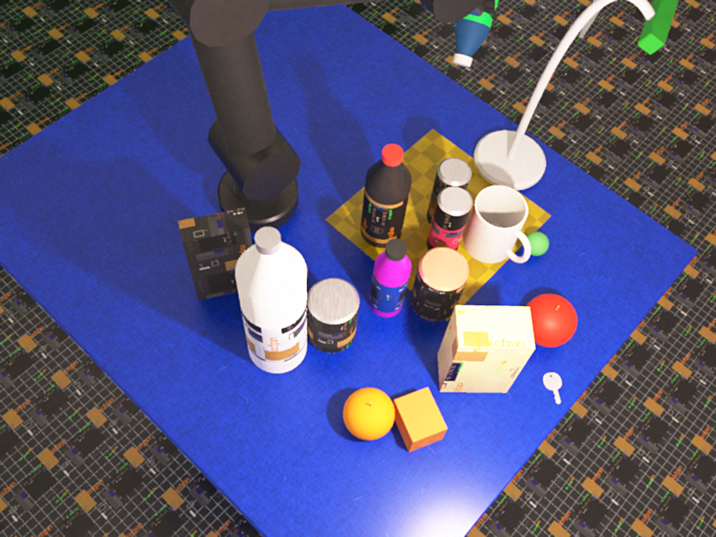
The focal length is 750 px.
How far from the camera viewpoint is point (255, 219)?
1.211m

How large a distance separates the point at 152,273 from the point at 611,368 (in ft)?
4.795

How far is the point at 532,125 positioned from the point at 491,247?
5.026ft

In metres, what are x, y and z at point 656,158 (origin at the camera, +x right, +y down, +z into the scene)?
(1.013, -0.372, 2.558)

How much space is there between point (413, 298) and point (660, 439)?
1.246 m

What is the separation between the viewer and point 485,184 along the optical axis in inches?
51.73

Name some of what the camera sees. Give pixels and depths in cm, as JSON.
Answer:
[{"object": "box", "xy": [484, 348], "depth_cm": 98.2}, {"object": "key", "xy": [552, 384], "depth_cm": 113.3}]

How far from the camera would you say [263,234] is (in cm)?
87.4

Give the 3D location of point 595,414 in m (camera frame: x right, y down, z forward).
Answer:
(0.660, 0.406, 2.094)

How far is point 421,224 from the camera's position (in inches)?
49.84

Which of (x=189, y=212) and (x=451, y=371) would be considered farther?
(x=189, y=212)

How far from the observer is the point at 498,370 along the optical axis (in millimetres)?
1050

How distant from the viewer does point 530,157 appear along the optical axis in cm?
132.7

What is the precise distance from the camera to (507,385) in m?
1.098

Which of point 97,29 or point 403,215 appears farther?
point 97,29

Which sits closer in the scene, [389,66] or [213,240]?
[213,240]

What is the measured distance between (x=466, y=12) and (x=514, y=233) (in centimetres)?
35.2

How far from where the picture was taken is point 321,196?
128.3 centimetres
